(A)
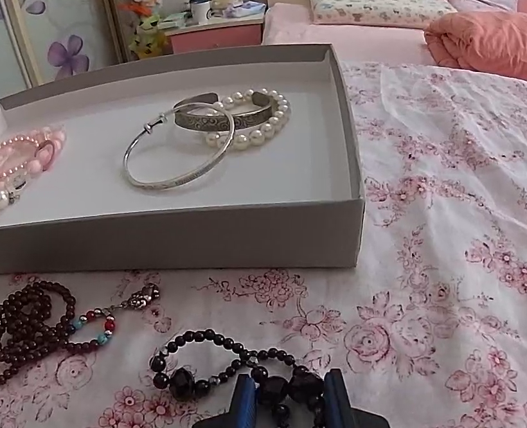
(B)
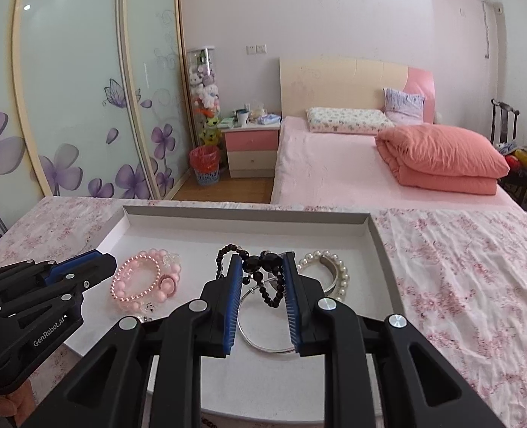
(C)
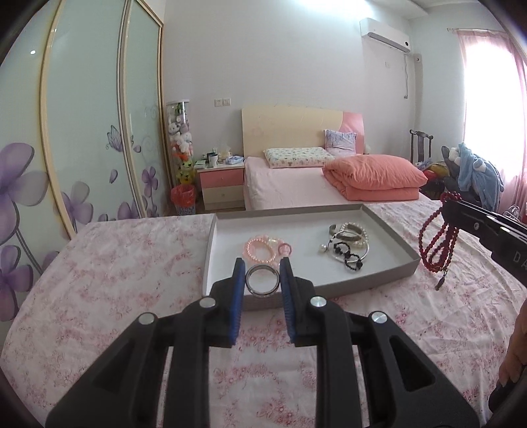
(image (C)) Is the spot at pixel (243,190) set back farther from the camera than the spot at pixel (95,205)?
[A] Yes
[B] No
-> A
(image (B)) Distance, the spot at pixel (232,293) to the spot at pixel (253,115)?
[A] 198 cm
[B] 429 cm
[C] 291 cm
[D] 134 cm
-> A
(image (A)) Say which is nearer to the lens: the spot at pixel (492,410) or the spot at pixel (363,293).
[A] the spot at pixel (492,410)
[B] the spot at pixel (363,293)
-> A
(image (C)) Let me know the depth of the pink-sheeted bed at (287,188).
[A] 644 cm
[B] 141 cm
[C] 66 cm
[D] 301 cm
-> B
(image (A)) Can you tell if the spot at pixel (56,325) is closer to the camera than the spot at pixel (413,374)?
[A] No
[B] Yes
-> A
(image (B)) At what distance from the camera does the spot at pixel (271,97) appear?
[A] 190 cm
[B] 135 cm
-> A
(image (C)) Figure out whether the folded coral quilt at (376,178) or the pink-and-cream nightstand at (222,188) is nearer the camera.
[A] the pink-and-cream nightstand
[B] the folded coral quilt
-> B
